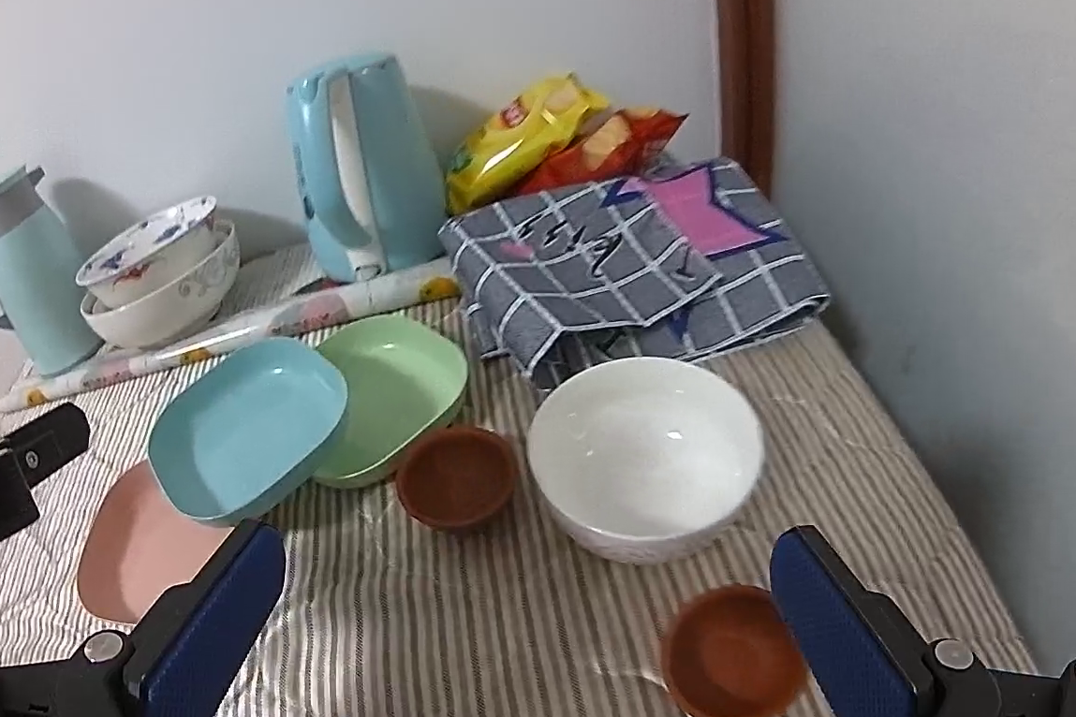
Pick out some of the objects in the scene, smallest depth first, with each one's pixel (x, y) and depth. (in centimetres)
large white bowl: [643, 460]; 33.3 cm
small brown bowl: [456, 478]; 35.3 cm
blue plastic tray: [231, 446]; 36.5 cm
blue checkered cloth: [693, 262]; 43.3 cm
green plastic tray: [405, 379]; 44.2 cm
floral white bowl: [157, 251]; 45.6 cm
red snack bag: [620, 143]; 46.8 cm
large white bowl: [157, 318]; 47.0 cm
blue electric kettle: [369, 176]; 47.7 cm
yellow snack bag: [542, 121]; 52.2 cm

